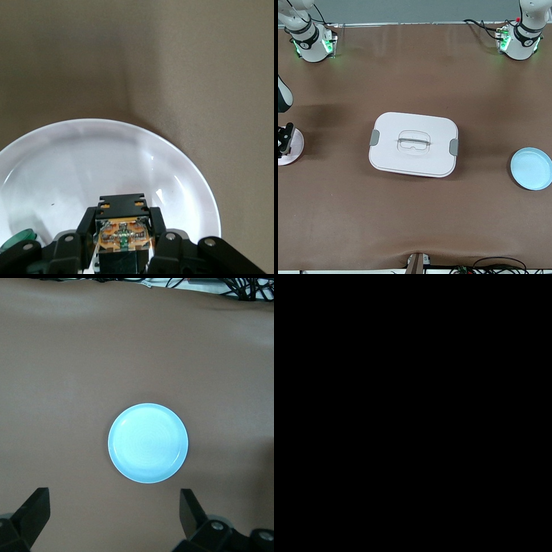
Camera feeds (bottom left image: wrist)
Input: Does the point at column 155, row 416 fall at a range of less than 40 inches from the camera? Write 1 for yes and 0 for no.
Output: 1
Input: Depth of the point at column 119, row 477 from the viewer? Round it.
Output: It's about 21 inches away.
Input: Tell me the distance between the point at column 239, row 411 and the empty blue plate at column 148, row 442. Round it.
Output: ~9 inches
Input: Looking at this photo, would you say the point at column 239, row 411 is nearer to the camera than the point at column 30, row 527? Write 1 for yes and 0 for no.
Output: 0
Input: Find the depth of the empty blue plate at column 148, row 442. Round it.
Output: 21 inches from the camera.
Input: how far away is the point at column 201, row 401 from the point at column 155, row 416
Round it.
Output: Around 5 inches.
Input: How far away from the viewer does the point at column 201, row 401 sit? Round it.
Output: 21 inches.
Input: Would you say the point at column 148, row 492 lies more than 29 inches from where the camera is? Write 1 for yes and 0 for no.
Output: 0
